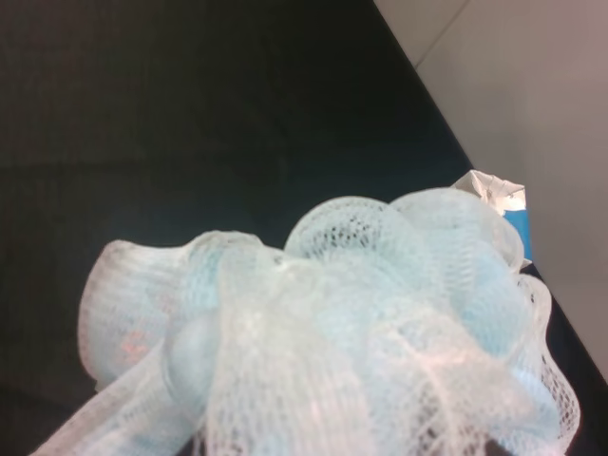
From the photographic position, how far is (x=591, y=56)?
0.500 m

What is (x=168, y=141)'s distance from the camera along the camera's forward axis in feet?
1.500

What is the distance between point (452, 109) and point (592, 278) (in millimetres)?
223

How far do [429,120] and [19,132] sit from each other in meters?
0.399

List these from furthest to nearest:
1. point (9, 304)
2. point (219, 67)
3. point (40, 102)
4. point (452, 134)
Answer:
1. point (452, 134)
2. point (219, 67)
3. point (40, 102)
4. point (9, 304)

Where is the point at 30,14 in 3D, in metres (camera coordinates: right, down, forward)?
(-0.216, -0.168, 0.458)

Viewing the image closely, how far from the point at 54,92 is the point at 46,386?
0.219 metres

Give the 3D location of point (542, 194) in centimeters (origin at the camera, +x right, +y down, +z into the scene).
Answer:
(22.7, -3.3, 55.9)

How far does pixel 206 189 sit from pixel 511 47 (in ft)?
1.086

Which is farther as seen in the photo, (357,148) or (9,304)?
(357,148)

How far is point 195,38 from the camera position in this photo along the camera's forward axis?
526 mm

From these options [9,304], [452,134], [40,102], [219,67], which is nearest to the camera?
[9,304]

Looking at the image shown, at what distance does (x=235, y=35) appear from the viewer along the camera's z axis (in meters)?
0.551

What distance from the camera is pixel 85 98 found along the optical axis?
44.3 cm

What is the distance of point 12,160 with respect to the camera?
0.394m

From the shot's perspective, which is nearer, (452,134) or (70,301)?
(70,301)

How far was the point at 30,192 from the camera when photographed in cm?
38.9

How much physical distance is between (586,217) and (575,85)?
0.118 meters

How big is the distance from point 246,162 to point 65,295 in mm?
181

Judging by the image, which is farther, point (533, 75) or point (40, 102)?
point (533, 75)

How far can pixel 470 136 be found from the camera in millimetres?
616

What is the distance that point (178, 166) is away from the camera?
449 mm

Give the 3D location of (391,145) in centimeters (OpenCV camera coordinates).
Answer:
(8.5, -8.2, 57.3)
